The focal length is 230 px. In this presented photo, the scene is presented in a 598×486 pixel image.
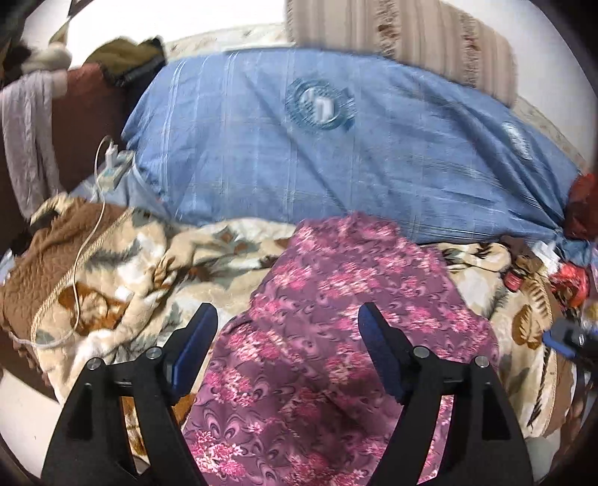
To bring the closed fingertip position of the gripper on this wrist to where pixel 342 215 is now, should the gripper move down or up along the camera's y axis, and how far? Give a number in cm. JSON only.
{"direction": "up", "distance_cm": 9.7}

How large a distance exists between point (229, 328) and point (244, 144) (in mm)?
355

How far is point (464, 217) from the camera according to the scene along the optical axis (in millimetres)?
420

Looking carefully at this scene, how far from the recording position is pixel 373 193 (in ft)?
1.459

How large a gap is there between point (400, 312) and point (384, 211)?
0.747ft

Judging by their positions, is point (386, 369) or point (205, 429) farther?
point (205, 429)

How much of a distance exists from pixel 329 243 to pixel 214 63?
1.640ft

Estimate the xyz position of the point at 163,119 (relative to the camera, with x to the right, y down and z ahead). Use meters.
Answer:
(-0.297, -0.300, 0.431)

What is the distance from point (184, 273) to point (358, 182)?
1.238ft

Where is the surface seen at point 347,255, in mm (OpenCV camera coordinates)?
(102, 16, 394)

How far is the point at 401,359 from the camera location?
69mm

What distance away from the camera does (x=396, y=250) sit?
0.406 m

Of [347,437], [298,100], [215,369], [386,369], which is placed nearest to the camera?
[386,369]

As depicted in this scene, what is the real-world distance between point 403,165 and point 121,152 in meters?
0.716

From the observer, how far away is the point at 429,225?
17.36 inches

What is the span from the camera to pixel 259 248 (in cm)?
43.6

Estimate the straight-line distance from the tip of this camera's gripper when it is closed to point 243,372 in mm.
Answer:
172

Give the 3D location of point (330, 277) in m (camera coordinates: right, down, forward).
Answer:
(0.064, 0.048, 0.343)

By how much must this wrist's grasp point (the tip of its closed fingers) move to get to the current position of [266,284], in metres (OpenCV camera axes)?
(-0.034, 0.025, 0.224)

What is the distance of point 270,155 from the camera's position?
0.443 meters

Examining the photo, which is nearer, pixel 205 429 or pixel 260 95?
pixel 205 429

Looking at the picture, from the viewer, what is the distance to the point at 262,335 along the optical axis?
28.8 centimetres

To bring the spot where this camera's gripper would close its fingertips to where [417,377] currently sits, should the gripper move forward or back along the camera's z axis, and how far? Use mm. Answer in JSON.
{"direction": "back", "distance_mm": 71}

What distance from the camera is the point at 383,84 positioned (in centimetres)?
38.3

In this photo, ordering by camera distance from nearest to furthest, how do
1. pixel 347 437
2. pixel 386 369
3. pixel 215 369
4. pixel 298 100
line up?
pixel 386 369, pixel 347 437, pixel 215 369, pixel 298 100

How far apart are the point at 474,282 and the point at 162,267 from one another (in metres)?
0.642
